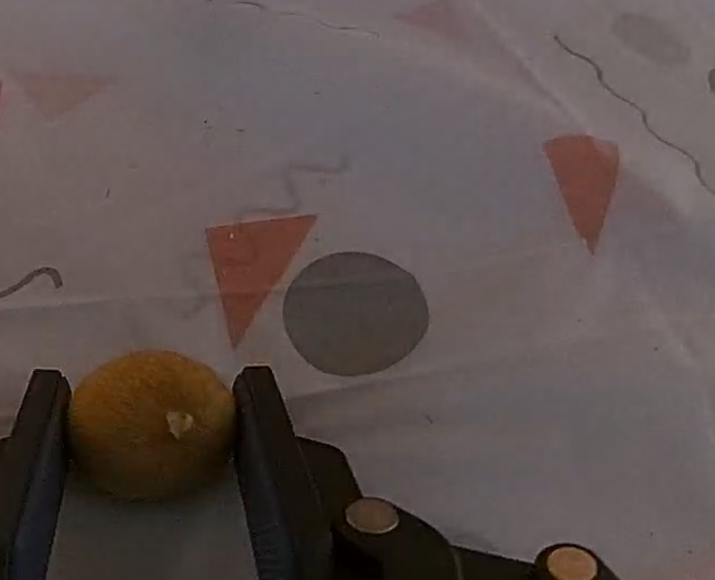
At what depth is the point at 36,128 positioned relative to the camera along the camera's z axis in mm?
159

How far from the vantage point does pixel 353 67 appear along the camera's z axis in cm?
18.2

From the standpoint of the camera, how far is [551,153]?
0.17 m

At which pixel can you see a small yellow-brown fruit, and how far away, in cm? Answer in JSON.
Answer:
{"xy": [154, 437], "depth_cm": 10.2}

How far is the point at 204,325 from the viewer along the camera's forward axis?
0.433ft

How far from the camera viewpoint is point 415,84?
0.18m

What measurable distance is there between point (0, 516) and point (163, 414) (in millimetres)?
35

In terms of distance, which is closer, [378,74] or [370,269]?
[370,269]

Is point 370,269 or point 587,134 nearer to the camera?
point 370,269

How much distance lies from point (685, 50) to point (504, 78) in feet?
0.27

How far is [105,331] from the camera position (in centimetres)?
12.8

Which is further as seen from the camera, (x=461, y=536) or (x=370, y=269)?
(x=370, y=269)

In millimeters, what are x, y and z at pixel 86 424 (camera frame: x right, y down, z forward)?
(-42, 22, 101)

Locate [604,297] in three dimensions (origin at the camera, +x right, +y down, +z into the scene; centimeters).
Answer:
(5.6, 0.3, 14.6)

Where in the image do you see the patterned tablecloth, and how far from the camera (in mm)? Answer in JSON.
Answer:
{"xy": [386, 100], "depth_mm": 175}

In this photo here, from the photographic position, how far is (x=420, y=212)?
154mm

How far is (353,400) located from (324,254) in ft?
0.11

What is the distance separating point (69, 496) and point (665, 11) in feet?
0.81

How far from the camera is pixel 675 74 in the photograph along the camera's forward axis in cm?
19.9
